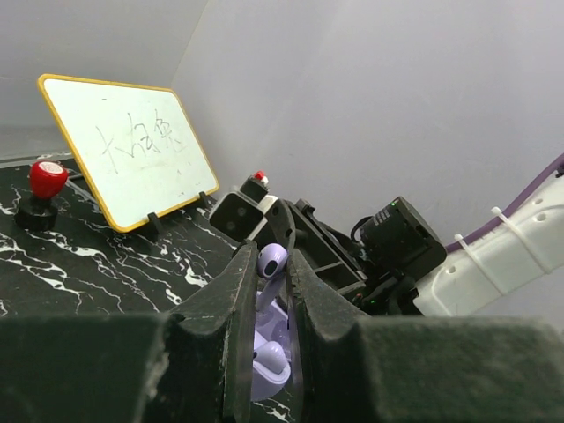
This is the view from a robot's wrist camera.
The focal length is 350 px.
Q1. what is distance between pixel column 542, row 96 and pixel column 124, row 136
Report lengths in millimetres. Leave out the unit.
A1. 633

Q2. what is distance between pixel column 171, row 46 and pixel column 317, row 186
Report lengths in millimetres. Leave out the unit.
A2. 388

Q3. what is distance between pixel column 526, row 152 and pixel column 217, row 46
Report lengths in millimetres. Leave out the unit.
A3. 581

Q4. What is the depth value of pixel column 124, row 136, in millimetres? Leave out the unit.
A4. 496

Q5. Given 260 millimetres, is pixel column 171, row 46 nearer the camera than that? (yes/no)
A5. No

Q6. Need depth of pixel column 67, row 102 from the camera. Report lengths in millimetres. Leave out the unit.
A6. 421

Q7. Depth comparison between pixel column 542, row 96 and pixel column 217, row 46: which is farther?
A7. pixel column 217, row 46

